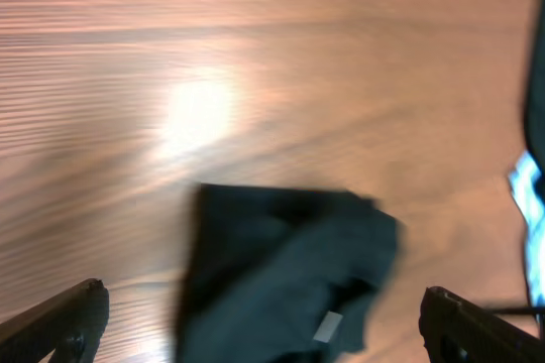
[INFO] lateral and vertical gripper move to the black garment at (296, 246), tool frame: 1.1 inches right, 4.8 inches down
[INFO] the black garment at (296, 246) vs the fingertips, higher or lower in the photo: higher
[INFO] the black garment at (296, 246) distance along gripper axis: 7.2 inches
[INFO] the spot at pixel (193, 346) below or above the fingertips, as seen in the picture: below
